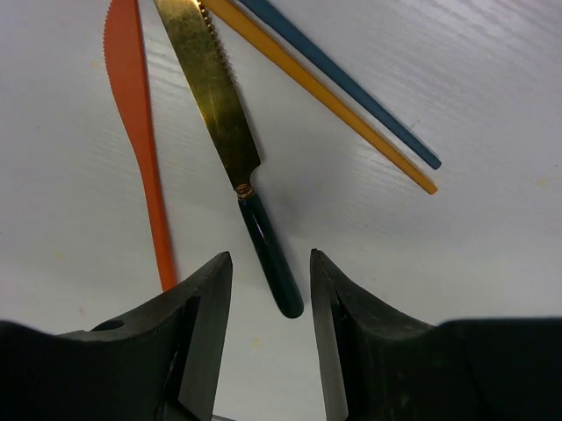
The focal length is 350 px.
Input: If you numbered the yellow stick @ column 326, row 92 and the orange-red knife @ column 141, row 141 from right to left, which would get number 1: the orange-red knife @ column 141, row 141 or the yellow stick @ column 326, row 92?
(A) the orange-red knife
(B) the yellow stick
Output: (B)
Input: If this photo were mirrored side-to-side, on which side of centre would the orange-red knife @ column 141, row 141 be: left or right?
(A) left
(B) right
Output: (B)
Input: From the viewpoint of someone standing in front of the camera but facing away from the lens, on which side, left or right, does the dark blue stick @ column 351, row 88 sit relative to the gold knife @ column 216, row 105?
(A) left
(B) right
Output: (B)
